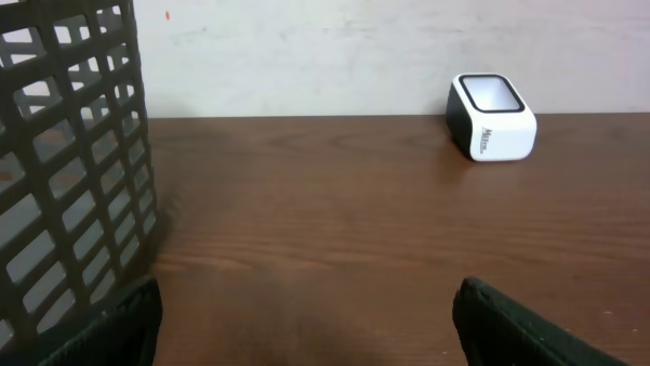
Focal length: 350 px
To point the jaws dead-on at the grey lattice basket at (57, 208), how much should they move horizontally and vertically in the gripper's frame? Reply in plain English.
Shift 133 millimetres left and 27 millimetres down.
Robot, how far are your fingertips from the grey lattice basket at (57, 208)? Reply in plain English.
My estimate: 162 millimetres.
